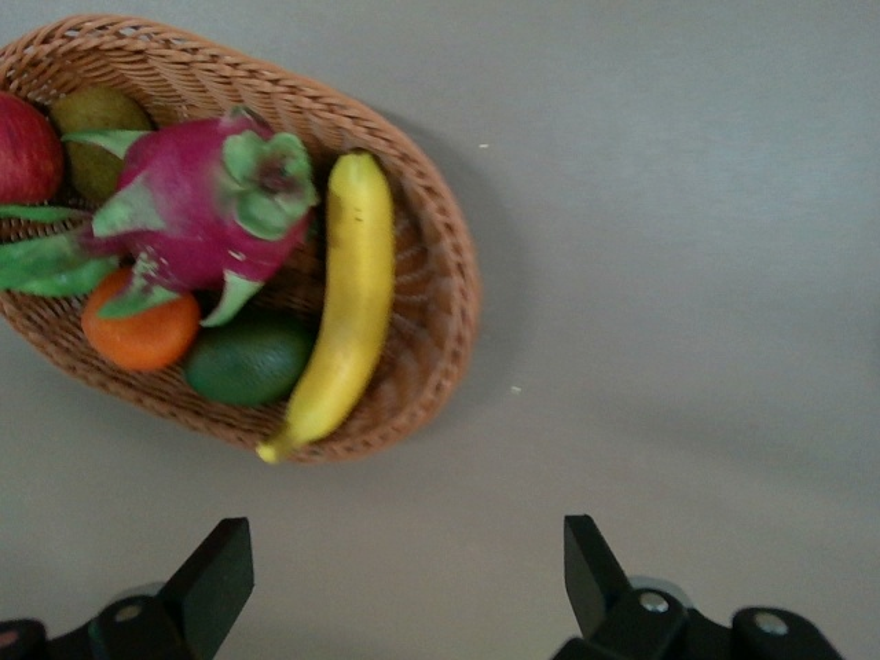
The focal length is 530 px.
### Aligning with the apple. Lateral correction? Vertical correction in inches?
left by 8.6in; up by 5.6in

### How should the TCP move, along its own three axes, to reach the basket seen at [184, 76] in inches?
left by 5.5in; up by 7.6in; forward by 6.8in

### Robot, is the banana under 11in from your finger tips?
yes

### Along the gripper's pointing direction, would the apple lie beyond a 3.5in advance?
yes

